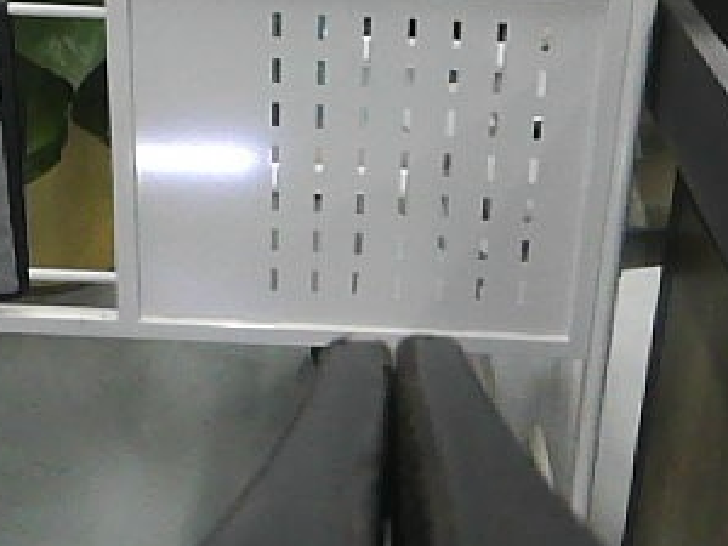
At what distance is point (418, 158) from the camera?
1.091 metres

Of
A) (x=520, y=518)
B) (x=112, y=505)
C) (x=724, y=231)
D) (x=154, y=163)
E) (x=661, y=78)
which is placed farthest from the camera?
(x=112, y=505)

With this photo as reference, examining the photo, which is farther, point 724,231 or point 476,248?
point 476,248

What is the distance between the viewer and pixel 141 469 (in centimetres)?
162.6

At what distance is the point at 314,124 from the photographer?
42.38 inches

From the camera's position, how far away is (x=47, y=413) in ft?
5.657

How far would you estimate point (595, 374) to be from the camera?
1.169m

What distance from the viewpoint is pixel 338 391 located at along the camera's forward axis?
0.106 meters

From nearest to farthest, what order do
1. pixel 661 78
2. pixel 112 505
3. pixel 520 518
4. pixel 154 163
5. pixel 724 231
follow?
pixel 520 518
pixel 724 231
pixel 661 78
pixel 154 163
pixel 112 505

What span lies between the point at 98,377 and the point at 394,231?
81.6cm

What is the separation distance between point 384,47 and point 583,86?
18.0cm

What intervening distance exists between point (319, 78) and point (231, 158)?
0.113 metres

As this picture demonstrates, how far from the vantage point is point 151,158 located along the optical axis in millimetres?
1098

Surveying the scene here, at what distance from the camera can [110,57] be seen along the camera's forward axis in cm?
104.6

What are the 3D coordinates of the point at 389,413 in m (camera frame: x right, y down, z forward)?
(0.002, 0.012, 0.102)

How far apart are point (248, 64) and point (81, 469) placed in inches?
30.25

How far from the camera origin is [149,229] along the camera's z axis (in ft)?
3.722

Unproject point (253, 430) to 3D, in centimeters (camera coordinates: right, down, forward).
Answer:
(-15.3, 21.6, 170.7)

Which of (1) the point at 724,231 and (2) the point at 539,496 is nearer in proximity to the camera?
(2) the point at 539,496

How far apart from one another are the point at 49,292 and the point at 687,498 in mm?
630

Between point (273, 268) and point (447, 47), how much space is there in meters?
0.275

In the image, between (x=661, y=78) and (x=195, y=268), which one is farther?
(x=195, y=268)

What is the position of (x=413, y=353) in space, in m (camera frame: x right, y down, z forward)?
(0.005, 0.008, 0.116)
